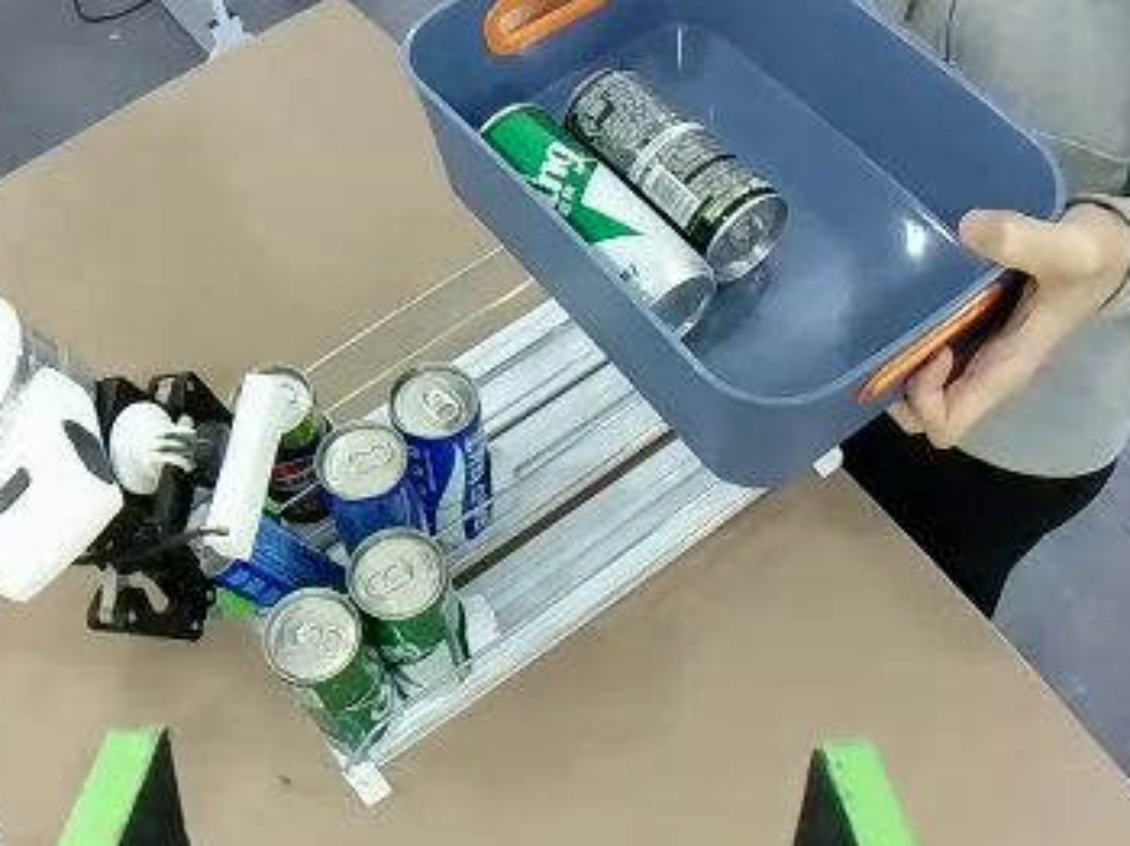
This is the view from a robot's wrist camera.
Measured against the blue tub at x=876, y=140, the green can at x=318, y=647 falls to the left in the image.
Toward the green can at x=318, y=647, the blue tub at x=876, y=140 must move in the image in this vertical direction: down.
